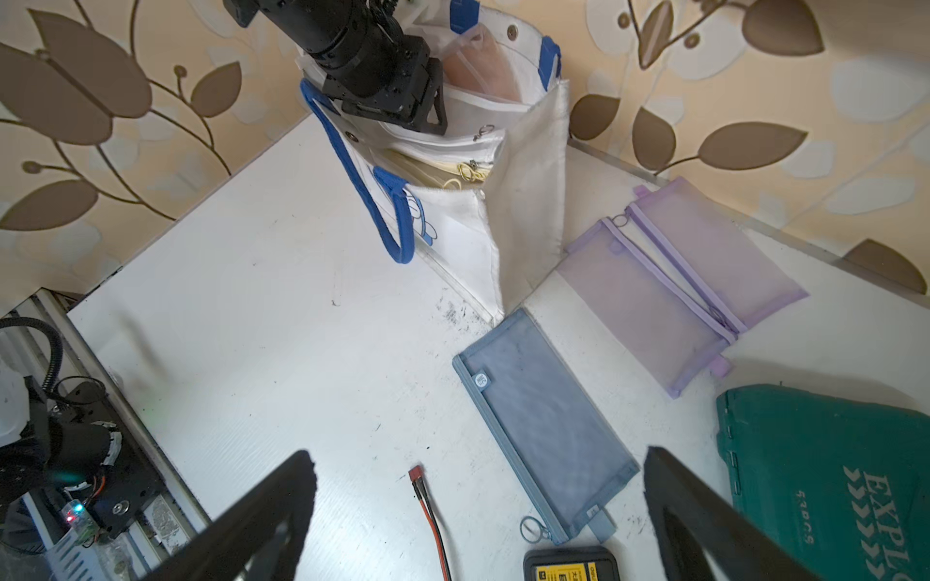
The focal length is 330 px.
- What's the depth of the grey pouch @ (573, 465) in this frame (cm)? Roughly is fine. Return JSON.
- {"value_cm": 37}
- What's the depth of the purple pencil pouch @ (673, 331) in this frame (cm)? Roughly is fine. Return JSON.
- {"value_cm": 43}
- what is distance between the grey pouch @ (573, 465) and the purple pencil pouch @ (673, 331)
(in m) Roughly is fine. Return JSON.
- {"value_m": 0.21}
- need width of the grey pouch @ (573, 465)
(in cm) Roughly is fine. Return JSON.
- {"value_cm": 12}
